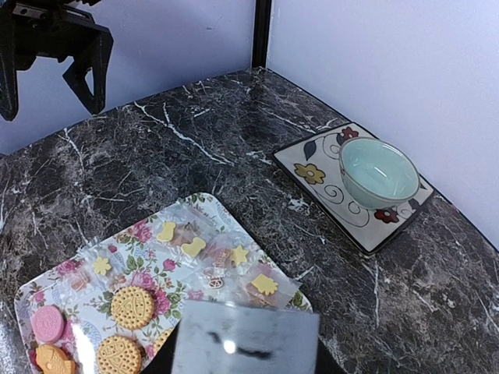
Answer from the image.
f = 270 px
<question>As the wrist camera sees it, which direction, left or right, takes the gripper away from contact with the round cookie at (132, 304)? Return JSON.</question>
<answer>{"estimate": "right"}</answer>
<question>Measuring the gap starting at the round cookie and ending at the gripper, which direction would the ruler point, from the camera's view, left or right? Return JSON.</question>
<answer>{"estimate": "right"}</answer>
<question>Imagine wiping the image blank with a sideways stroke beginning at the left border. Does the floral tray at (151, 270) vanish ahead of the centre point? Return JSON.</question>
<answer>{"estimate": "yes"}</answer>
